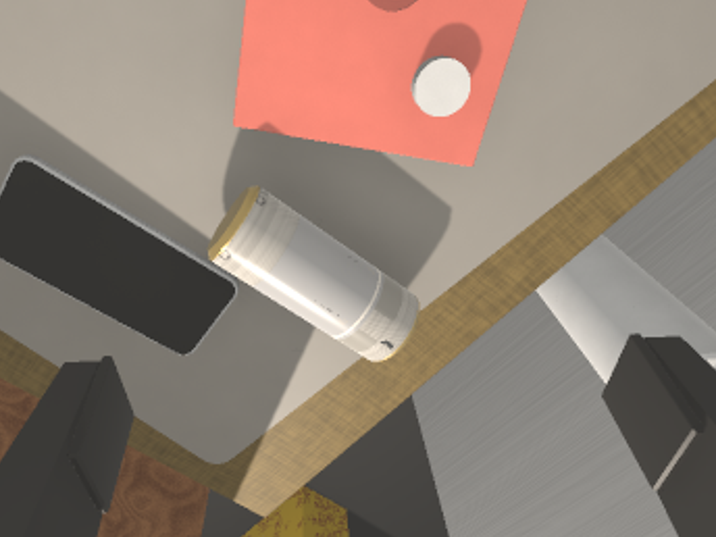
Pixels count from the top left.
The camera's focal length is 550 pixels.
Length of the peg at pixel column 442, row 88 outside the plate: 0.01 m
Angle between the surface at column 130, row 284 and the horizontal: 0°
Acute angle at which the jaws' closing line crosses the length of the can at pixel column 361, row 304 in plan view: 39°
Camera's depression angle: 62°
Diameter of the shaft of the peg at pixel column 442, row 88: 0.03 m
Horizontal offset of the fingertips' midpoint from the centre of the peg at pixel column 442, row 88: 0.06 m
